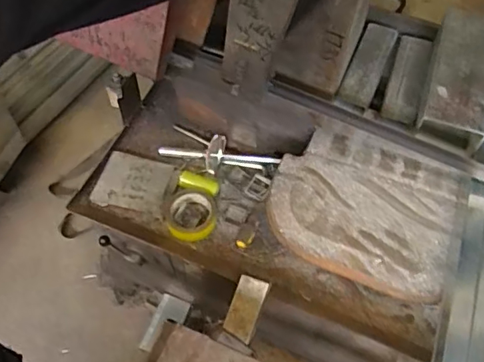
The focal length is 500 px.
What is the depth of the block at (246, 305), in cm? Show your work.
Edges: (256, 278), (235, 337)
Real span ≈ 10.7 cm
Apparent span = sqrt((256 - 235)^2 + (337 - 278)^2) = 63 px
Depth = focal length * real span / apparent span = 500 * 10.7 / 63 = 84.9 cm
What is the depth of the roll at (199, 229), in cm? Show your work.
Edges: (191, 189), (191, 242)
Real span ≈ 10.5 cm
Apparent span = 242 - 189 = 53 px
Depth = focal length * real span / apparent span = 500 * 10.5 / 53 = 99.1 cm
